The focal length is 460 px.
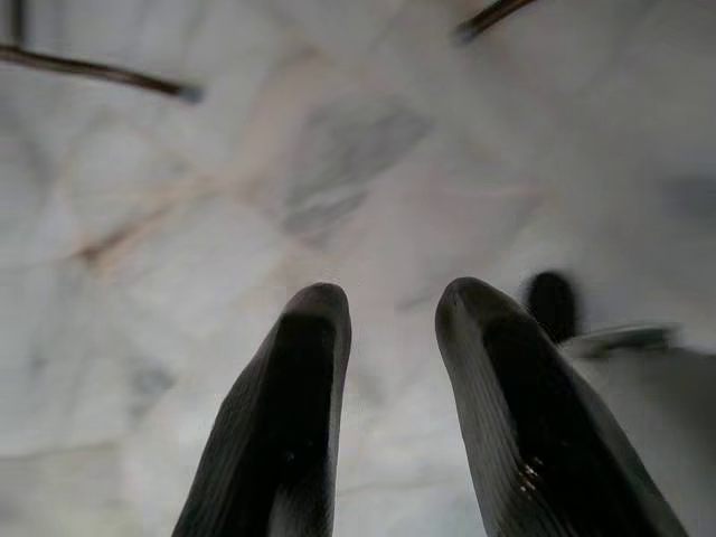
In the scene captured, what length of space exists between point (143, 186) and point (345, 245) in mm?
382

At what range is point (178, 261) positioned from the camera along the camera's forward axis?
77.3 centimetres

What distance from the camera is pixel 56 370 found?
812 millimetres

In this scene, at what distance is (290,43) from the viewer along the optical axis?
0.769 m

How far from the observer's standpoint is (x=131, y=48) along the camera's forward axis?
0.802 meters

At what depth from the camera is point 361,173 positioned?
70.6 centimetres

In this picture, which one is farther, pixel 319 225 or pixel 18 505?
pixel 18 505

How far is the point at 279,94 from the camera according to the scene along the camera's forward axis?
2.501 feet

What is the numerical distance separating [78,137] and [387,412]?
721 mm

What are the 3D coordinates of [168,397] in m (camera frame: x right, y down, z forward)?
(-0.327, 0.223, 0.770)

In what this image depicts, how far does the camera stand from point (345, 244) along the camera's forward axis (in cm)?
68.9

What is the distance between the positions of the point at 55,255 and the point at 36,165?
0.174 meters

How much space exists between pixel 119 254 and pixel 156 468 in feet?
1.220

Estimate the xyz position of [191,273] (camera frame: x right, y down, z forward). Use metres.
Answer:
(-0.285, 0.013, 0.767)

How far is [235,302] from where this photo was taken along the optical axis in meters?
0.749

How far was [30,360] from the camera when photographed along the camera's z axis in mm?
824

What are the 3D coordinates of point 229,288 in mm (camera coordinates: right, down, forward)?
(-217, 37, 752)

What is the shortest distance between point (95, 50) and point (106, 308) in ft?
1.509

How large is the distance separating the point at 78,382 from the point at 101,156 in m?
0.402
